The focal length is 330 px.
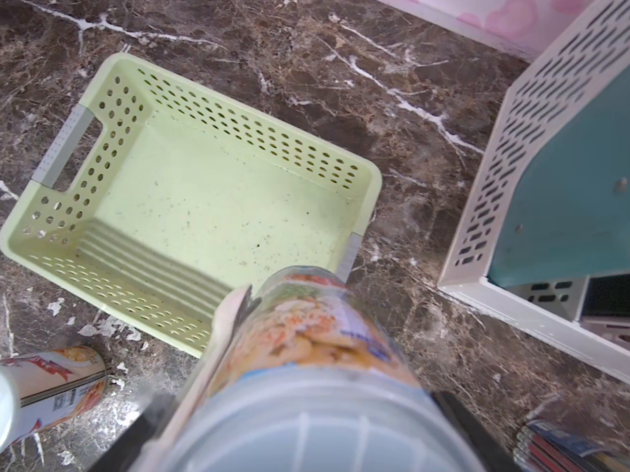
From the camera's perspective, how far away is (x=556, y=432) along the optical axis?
1.067ft

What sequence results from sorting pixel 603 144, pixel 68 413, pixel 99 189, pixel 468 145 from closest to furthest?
pixel 603 144
pixel 68 413
pixel 99 189
pixel 468 145

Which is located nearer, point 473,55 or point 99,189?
point 99,189

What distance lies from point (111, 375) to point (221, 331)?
322 millimetres

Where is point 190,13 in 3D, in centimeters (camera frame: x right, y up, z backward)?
(-16.7, 27.8, -42.1)

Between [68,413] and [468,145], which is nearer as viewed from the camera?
[68,413]

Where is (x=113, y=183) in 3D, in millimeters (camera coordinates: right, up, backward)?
(-238, 58, -369)

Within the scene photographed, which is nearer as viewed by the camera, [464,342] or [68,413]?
[68,413]

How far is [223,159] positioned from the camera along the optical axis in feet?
1.263

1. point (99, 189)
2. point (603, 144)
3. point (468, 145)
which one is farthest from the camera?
point (468, 145)

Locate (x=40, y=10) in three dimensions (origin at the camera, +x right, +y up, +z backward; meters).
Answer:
(-0.369, 0.282, -0.410)

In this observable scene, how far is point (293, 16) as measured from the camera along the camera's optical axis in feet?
1.405

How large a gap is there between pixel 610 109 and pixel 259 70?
1.137ft

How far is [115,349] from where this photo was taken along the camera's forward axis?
342 mm

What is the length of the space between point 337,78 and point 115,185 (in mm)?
299

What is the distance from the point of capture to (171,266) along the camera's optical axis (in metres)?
0.358

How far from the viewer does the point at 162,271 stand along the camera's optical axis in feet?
1.170

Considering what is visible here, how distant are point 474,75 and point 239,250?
1.180 feet

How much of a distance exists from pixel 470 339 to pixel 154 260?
1.169 ft

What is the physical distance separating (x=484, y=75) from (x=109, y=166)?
0.469 m

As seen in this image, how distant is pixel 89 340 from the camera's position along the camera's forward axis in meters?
0.343

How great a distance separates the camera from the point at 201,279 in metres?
0.358

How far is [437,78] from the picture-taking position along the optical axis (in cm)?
42.2
